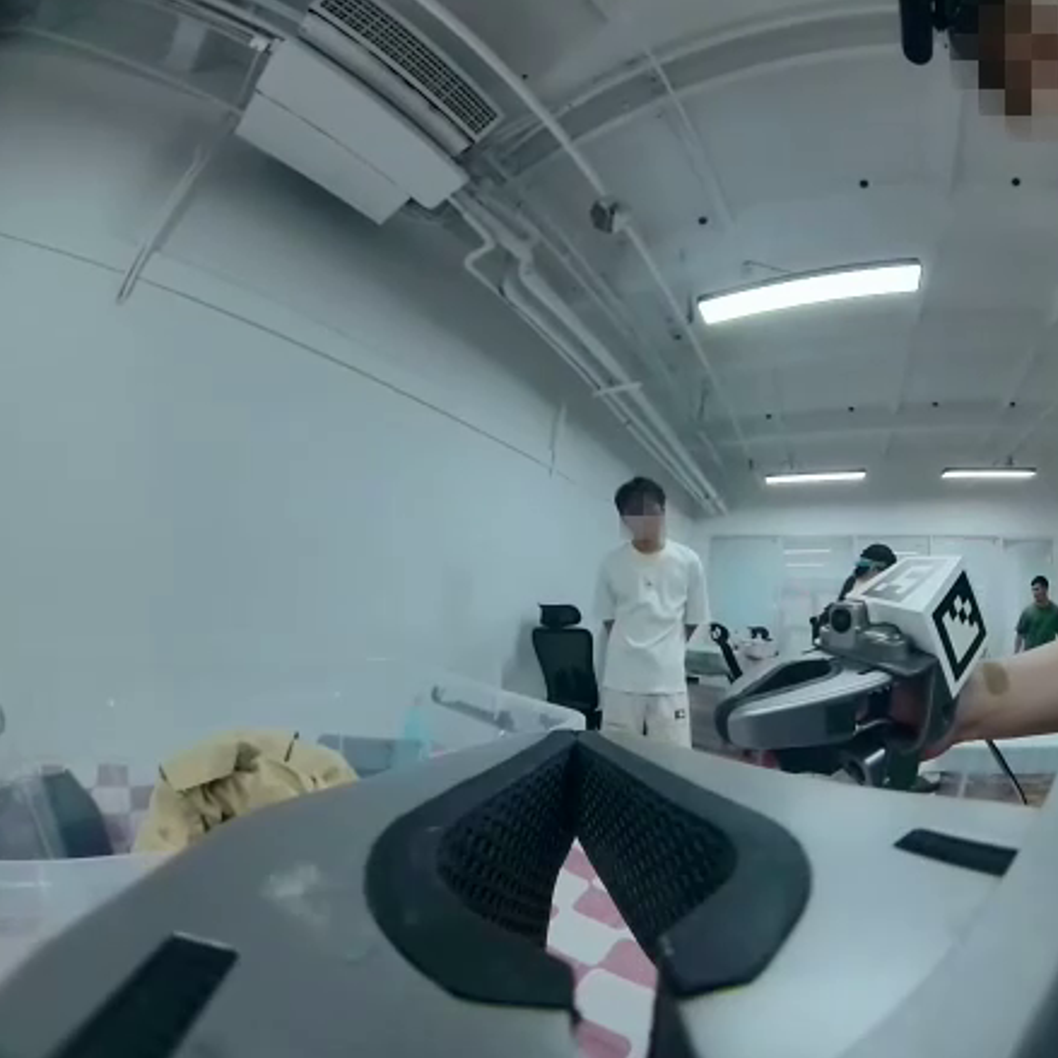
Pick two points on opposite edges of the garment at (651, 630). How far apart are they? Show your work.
True size ≈ 56.8 cm
Edges: (651, 555), (651, 692)
Apparent size = 692 − 555 = 137 px
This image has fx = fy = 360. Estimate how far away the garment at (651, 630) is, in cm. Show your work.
Depth = focal length × true size ÷ apparent size = 360 × 56.8 ÷ 137 = 149.3 cm
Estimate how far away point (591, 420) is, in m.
3.190
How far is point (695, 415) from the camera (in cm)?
410.6
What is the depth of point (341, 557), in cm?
148.3
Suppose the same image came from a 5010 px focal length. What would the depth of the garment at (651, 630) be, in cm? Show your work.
Depth = focal length × true size ÷ apparent size = 5010 × 56.8 ÷ 137 = 2077.1 cm
